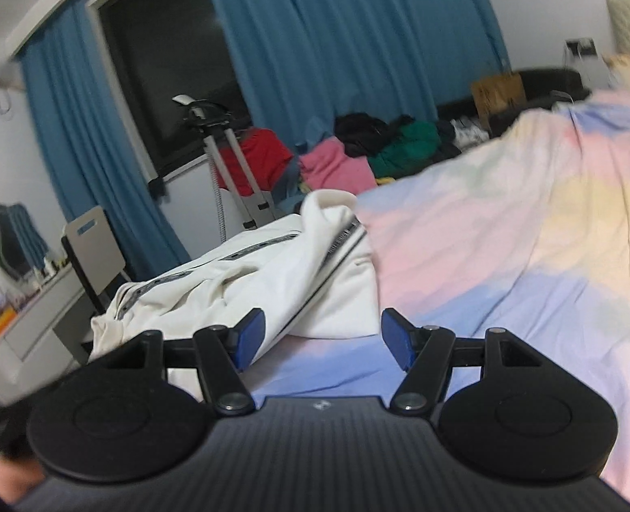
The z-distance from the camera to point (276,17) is 50.0 inches.
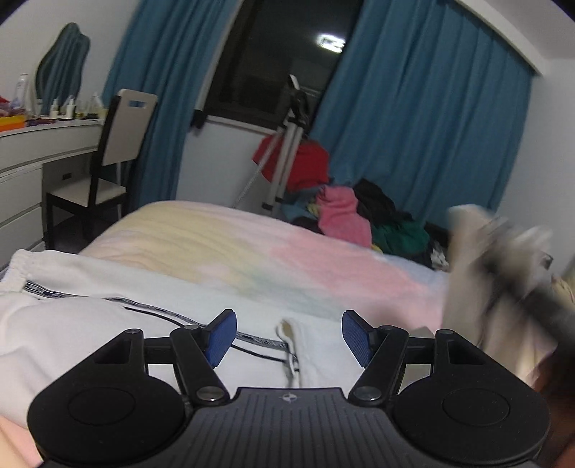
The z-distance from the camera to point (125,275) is 12.7 inches.
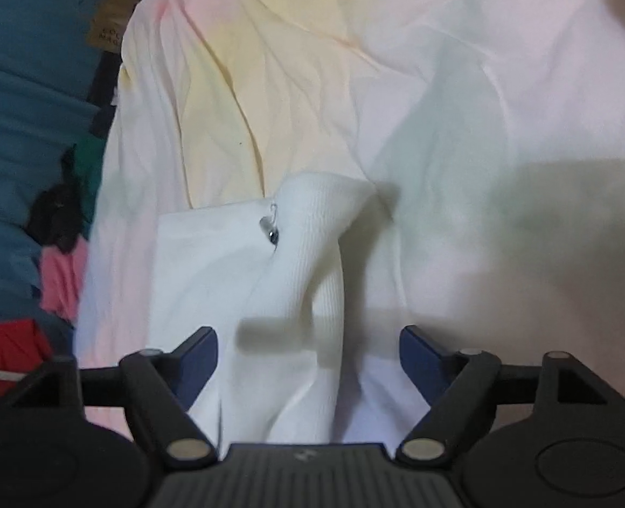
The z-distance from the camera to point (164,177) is 16.8 inches.
